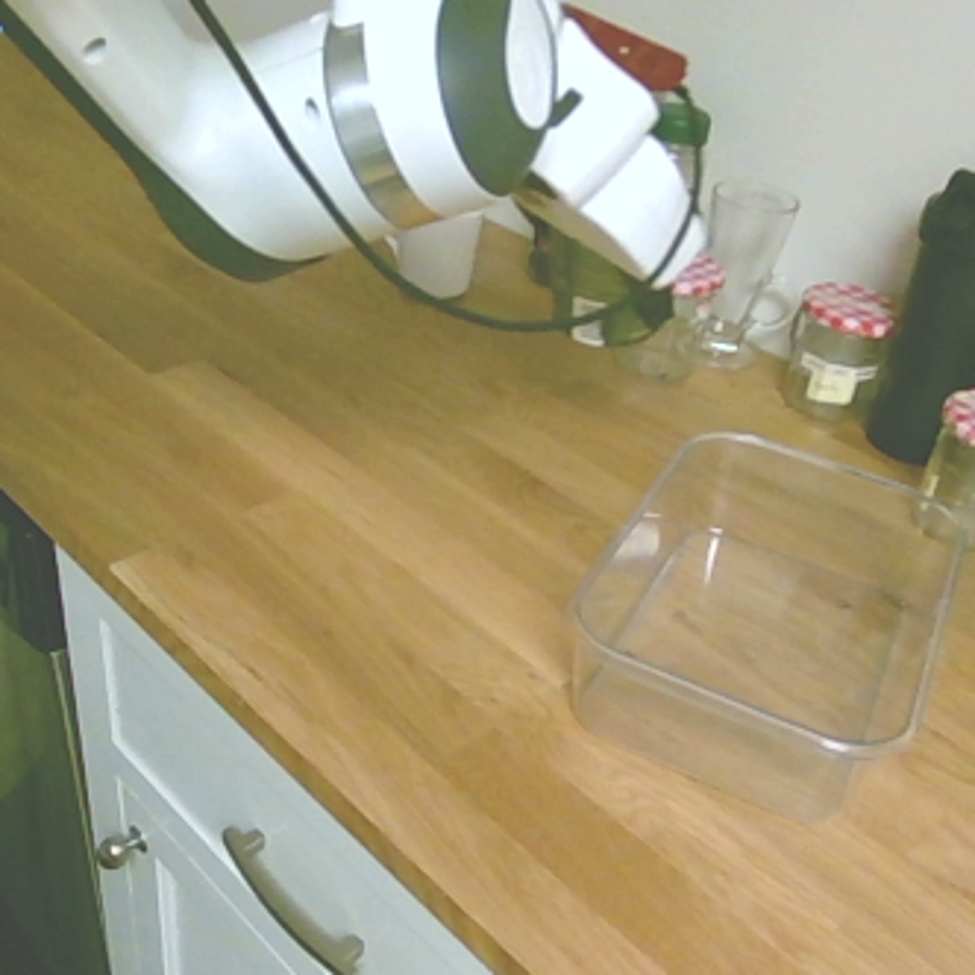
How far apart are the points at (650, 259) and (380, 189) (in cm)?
17.2
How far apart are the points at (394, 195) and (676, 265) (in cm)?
18.6
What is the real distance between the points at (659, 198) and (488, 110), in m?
0.147
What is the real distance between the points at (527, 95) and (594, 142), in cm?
8.7
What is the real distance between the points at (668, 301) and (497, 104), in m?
0.279
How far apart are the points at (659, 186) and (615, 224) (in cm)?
2.8
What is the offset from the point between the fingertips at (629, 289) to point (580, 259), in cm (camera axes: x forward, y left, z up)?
0.9, 3.1, 2.1
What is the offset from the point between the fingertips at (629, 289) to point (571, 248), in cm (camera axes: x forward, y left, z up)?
-0.3, 3.8, 2.6
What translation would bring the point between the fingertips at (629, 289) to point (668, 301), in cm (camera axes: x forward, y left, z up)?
-4.2, -1.6, -1.7
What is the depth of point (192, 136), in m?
0.473
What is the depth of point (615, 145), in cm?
53.7
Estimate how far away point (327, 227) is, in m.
0.490
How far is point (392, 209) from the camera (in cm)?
47.9
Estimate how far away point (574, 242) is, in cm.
73.5
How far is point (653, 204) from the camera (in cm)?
56.1
